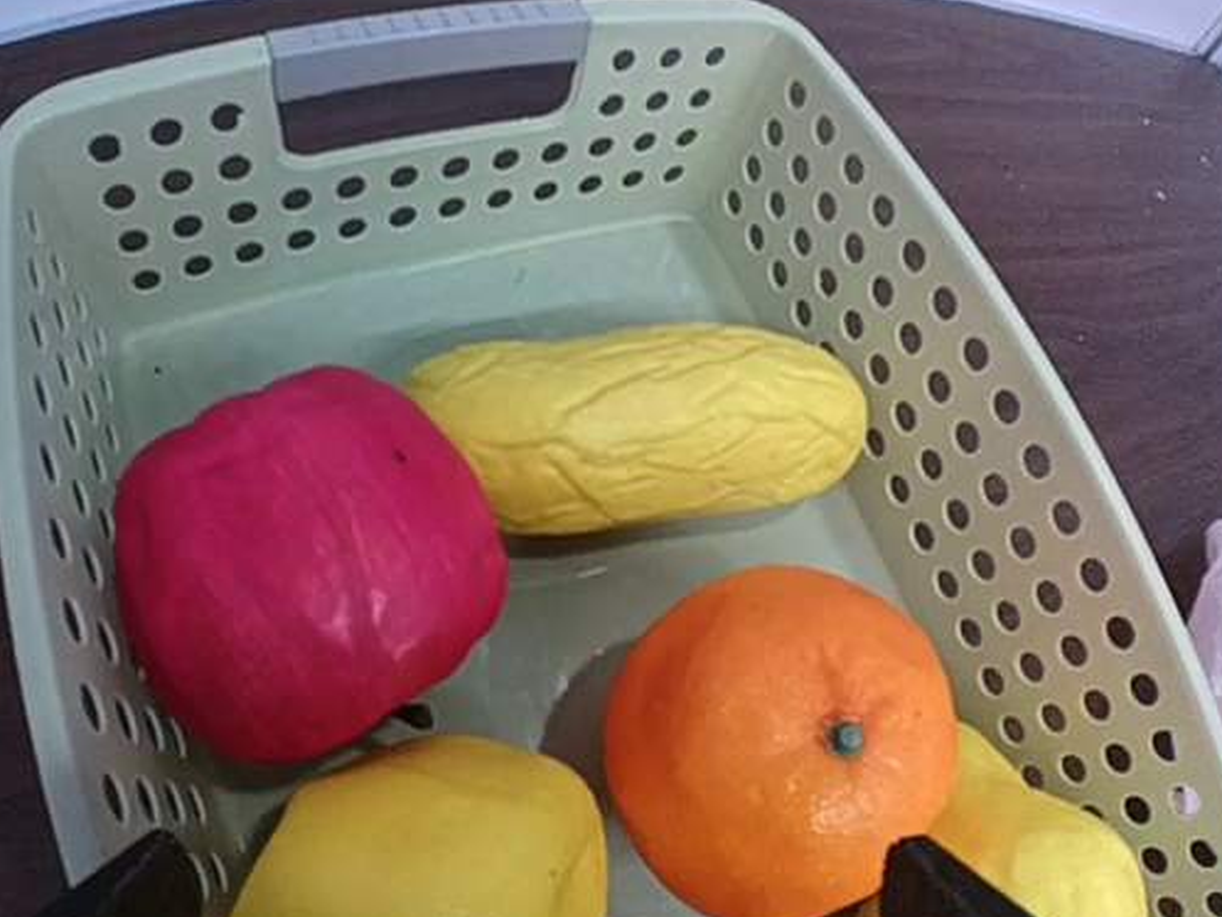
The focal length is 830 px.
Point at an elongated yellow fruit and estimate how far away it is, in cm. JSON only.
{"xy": [652, 421], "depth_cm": 18.2}
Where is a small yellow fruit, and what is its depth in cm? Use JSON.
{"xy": [424, 888], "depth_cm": 11.0}
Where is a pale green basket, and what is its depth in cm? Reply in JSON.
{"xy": [178, 261], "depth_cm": 20.5}
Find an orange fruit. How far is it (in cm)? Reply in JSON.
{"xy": [780, 736], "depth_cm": 13.2}
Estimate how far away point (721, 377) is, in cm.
18.9
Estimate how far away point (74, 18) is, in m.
0.29
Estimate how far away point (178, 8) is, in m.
0.29
